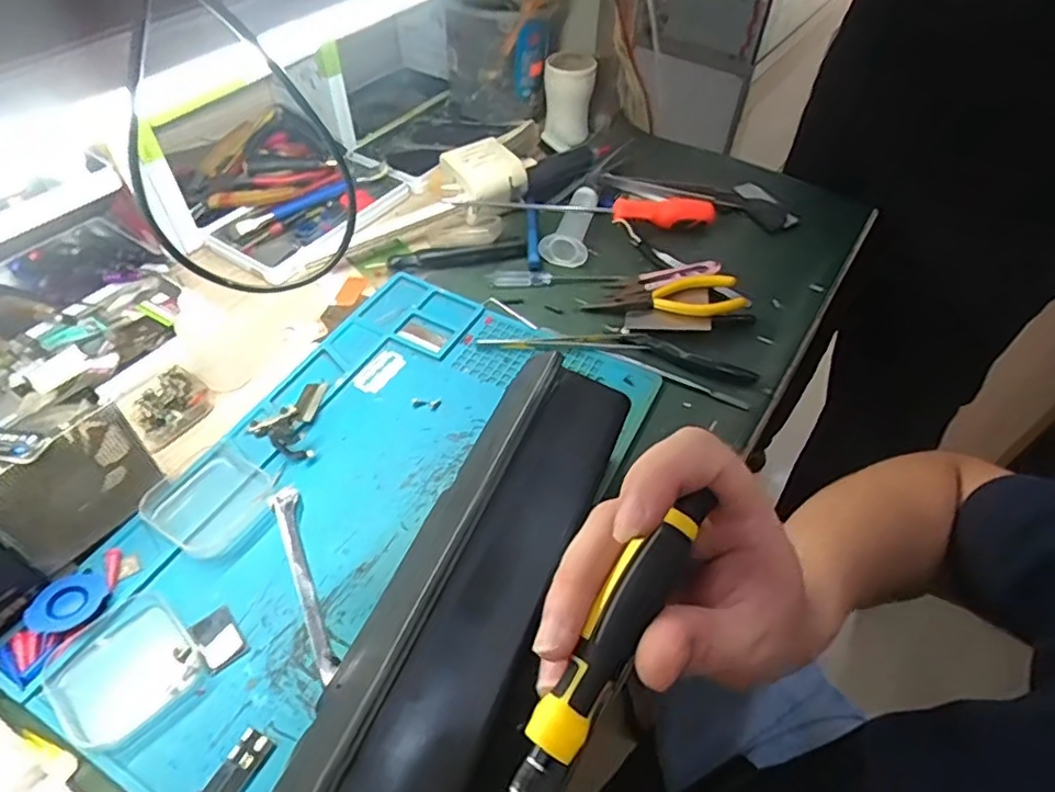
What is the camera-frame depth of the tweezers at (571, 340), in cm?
50.2
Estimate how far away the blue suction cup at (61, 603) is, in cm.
34.8
